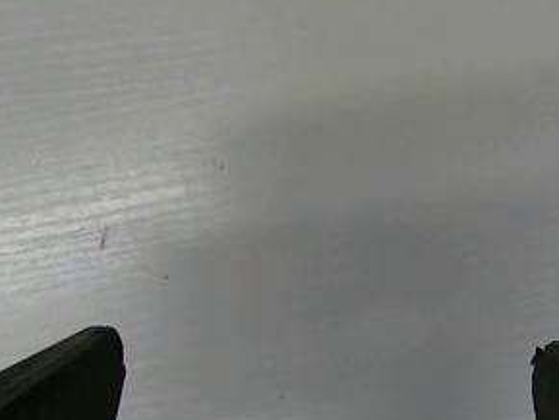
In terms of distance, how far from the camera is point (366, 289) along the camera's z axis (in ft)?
0.937

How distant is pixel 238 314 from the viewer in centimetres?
28.3

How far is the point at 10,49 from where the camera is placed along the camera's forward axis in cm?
27.8

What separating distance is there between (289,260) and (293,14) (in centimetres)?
9.0

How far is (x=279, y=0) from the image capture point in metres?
0.282

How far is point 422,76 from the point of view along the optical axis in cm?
28.5

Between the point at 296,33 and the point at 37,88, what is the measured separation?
0.094 meters

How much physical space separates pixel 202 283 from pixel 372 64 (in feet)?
0.336

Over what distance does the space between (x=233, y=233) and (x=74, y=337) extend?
14.5cm

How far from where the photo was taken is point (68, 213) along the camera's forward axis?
28.0 cm

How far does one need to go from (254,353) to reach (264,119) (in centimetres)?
8.7

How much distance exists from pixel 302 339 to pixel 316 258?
31 mm

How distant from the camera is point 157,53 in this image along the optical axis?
0.920 feet

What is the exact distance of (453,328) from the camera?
28.7 cm

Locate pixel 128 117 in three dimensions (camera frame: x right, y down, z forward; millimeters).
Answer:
(-53, -33, 280)

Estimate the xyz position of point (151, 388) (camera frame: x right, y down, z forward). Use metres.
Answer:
(-0.047, 0.066, 0.282)

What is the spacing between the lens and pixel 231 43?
0.282 meters

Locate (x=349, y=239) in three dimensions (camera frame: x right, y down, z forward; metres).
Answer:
(0.027, 0.011, 0.285)
